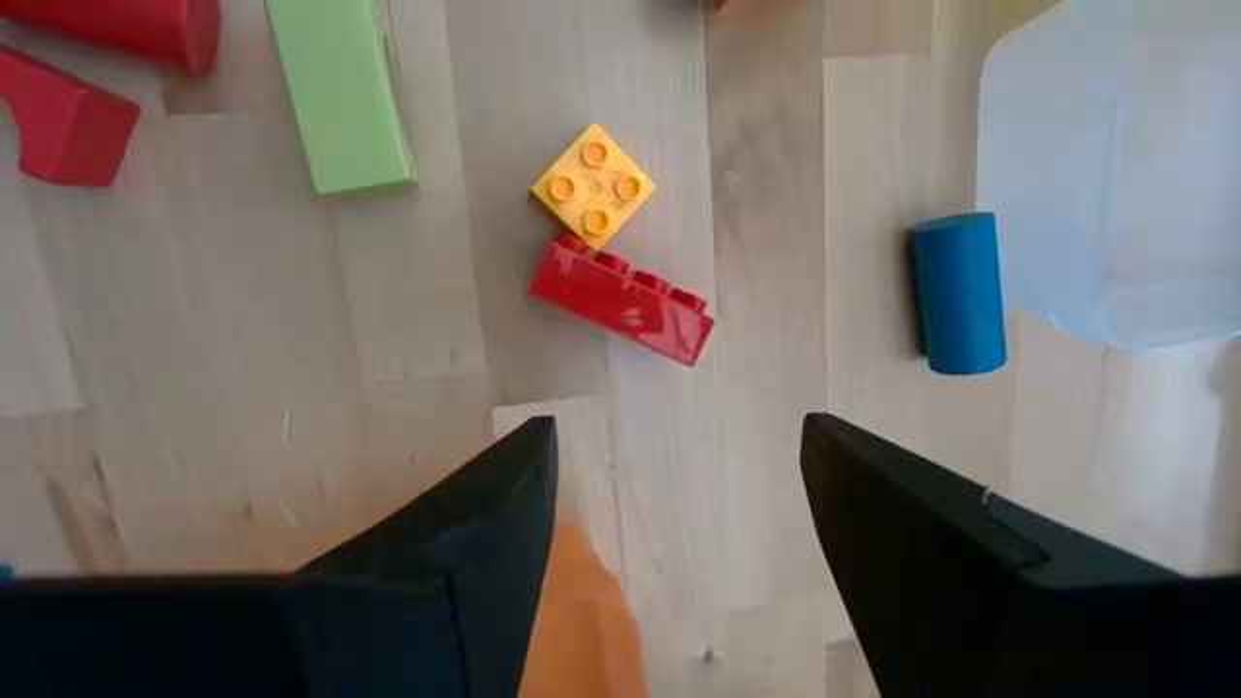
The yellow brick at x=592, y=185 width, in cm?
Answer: 3.1cm.
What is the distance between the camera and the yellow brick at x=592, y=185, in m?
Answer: 0.220m.
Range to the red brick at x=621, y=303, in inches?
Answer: 8.6in.
